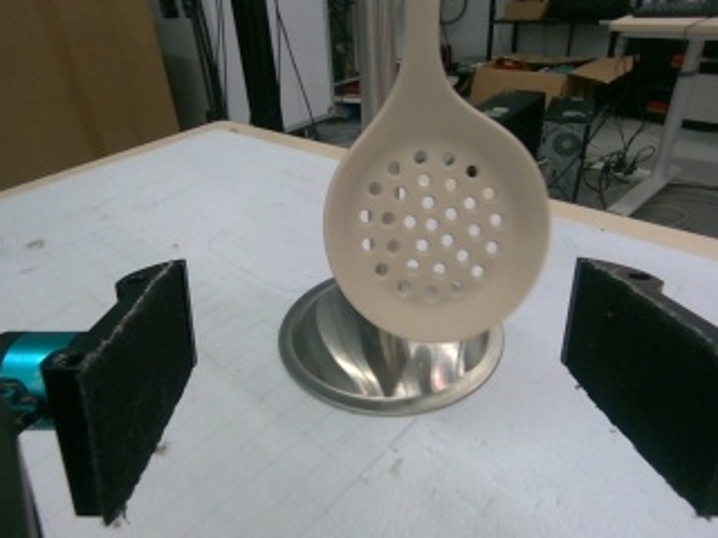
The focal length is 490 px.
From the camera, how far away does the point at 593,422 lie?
0.262m

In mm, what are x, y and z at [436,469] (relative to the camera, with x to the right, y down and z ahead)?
(38, 99, 243)

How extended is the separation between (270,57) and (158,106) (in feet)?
2.427

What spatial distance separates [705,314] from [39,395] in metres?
0.377

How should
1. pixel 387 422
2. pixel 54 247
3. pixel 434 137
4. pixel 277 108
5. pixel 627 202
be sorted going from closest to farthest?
pixel 434 137
pixel 387 422
pixel 54 247
pixel 277 108
pixel 627 202

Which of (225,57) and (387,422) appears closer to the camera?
(387,422)

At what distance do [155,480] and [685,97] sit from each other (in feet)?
6.374

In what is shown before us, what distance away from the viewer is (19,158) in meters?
1.748

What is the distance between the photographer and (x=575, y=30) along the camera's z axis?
2.807 meters

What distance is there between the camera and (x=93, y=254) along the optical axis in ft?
1.469

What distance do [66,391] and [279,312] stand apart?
11.66 inches

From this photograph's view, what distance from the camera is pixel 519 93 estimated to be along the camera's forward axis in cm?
188.1

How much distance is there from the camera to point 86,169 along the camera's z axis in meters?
0.708

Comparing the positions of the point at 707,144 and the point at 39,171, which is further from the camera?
the point at 707,144

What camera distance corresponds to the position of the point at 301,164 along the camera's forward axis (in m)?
0.608

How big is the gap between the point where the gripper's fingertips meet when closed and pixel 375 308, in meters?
0.136

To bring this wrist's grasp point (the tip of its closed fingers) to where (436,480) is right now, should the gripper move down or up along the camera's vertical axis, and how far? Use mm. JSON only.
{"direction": "down", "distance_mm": 96}

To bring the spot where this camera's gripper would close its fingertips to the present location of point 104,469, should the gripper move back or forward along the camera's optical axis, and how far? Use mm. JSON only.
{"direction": "back", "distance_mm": 48}

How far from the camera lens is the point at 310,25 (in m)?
2.429

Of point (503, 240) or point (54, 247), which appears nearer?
point (503, 240)

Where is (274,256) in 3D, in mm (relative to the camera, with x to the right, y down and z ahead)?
(-74, -11, 423)

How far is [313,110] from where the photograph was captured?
2.626m

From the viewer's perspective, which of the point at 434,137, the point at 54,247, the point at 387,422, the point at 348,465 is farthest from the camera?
the point at 54,247

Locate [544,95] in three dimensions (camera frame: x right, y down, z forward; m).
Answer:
(0.676, -0.638, 1.828)

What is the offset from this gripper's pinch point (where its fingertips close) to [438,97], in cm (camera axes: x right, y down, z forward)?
(3.3, -8.1, 10.1)

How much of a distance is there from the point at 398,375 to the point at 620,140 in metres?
2.446

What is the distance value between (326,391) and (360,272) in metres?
0.083
